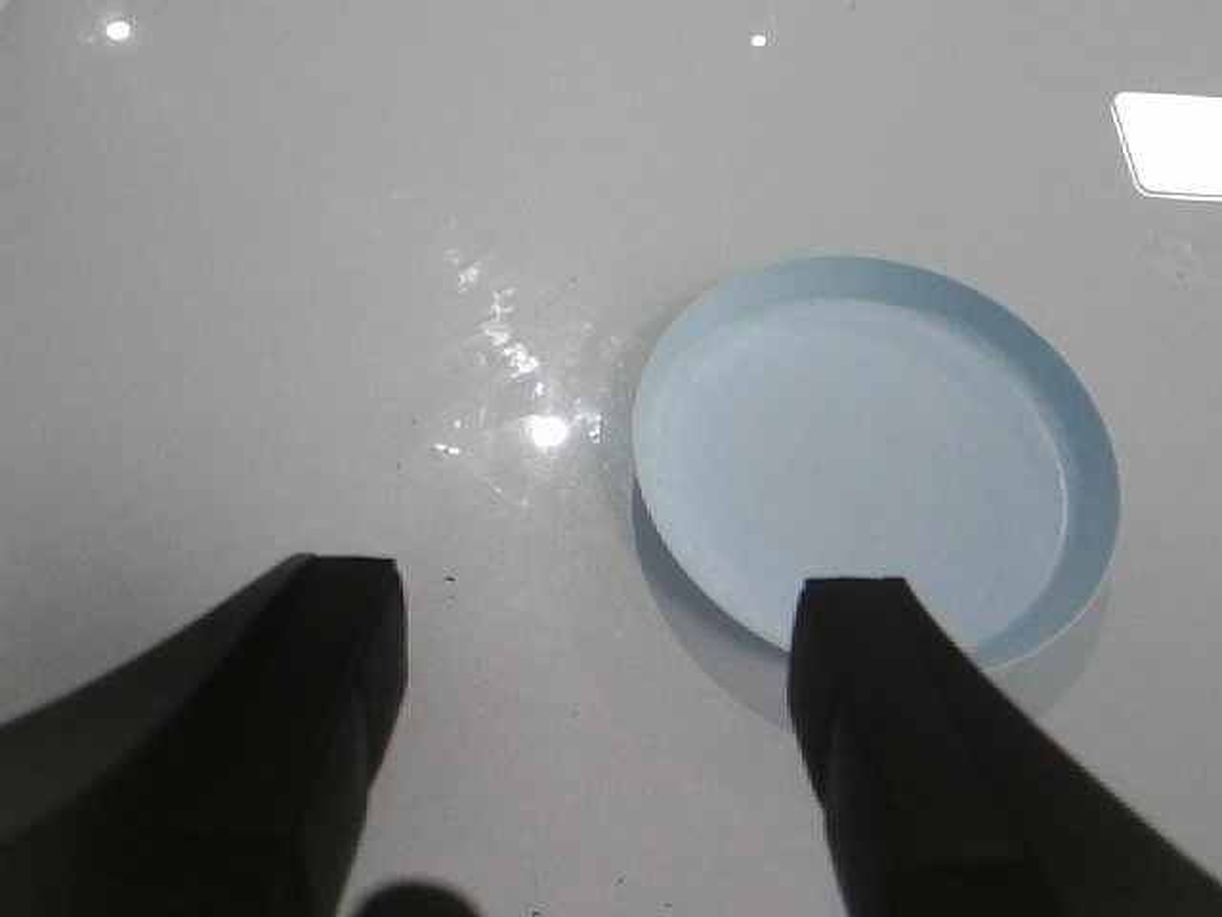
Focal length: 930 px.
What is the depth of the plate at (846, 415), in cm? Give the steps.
Real span: about 18.7 cm
Edge pixels: (633, 435), (1118, 481)
Span in the image = sqrt((1118 - 633)^2 + (481 - 435)^2) = 487 px
Depth = focal length * real span / span in the image = 930 * 18.7 / 487 = 35.7 cm
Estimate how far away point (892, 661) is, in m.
0.10
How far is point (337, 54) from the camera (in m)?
0.50
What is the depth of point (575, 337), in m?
0.41
